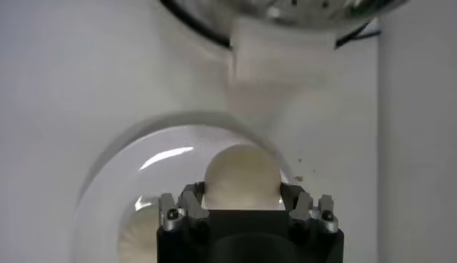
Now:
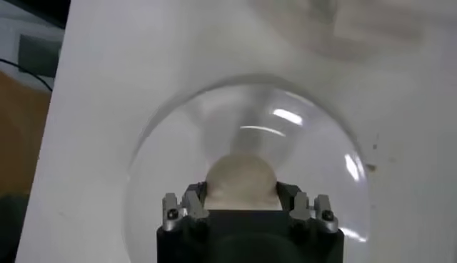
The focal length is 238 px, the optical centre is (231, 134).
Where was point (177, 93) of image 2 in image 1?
[113, 141]
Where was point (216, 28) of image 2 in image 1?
[143, 75]
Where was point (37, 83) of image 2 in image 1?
out of view
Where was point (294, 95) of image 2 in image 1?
[220, 129]
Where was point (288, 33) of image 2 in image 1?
[210, 72]
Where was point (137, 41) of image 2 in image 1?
[67, 96]
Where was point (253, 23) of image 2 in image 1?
[177, 67]
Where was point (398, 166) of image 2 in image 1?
[320, 175]
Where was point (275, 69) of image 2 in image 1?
[202, 106]
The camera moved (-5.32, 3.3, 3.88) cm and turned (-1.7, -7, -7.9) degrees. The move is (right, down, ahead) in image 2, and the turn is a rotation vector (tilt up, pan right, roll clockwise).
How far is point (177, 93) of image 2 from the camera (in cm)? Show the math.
Same point in image 1: (113, 141)
Lens distortion: small
With the camera's turn undone = (113, 141) rotated by (1.7, 7, 7.9) degrees = (148, 120)
Disparity in x = 148 - 177 = -29 px
Pixels from centre = 148 - 231 = -83 px
Depth = (focal length * move right - pixels from centre * move ahead) / disparity = (238 * (-5.32) - (-83) * 3.88) / (-29) = (-1266.16 - (-322.04)) / (-29) = -944.12 / (-29) = 32.6 cm
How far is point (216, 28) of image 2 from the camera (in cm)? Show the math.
Same point in image 1: (143, 75)
Lens distortion: small
With the camera's turn undone = (143, 75) rotated by (1.7, 7, 7.9) degrees = (183, 60)
Disparity in x = 183 - 216 = -33 px
Pixels from centre = 183 - 231 = -48 px
Depth = (focal length * move right - pixels from centre * move ahead) / disparity = (238 * (-5.32) - (-48) * 3.88) / (-33) = (-1266.16 - (-186.24)) / (-33) = -1079.92 / (-33) = 32.7 cm
